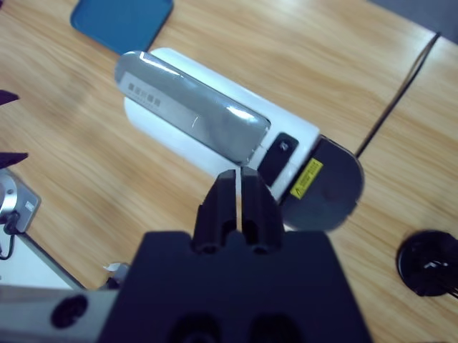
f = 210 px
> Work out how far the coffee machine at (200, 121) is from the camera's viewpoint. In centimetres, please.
Around 20.1 centimetres.
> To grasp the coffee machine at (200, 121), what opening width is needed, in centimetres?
Around 9.1 centimetres.
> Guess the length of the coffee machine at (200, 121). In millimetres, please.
Around 284 millimetres.
